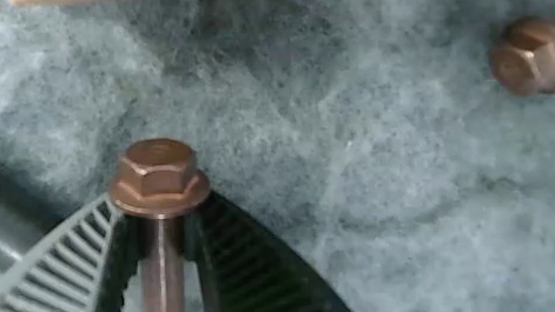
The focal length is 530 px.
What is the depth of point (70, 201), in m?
0.126
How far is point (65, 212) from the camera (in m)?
0.127
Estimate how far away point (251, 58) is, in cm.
12.1
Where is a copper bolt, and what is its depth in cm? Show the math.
Position in the image: (530, 61)
Edge pixels: (532, 19), (532, 93)
Size in pixels = 93 - 19 = 74 px
Real size ~ 1.7 cm
Distance from the camera = focal length * real size / size in pixels = 530 * 1.7 / 74 = 12.2 cm
